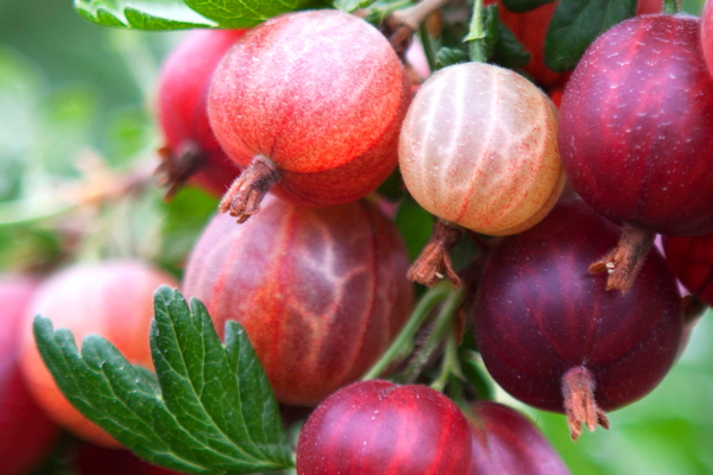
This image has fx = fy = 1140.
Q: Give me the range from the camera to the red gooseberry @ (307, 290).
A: 116 millimeters
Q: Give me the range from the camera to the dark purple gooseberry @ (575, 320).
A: 102 millimeters
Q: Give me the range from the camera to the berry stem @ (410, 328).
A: 118 millimeters
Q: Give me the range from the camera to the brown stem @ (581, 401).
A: 99 millimeters
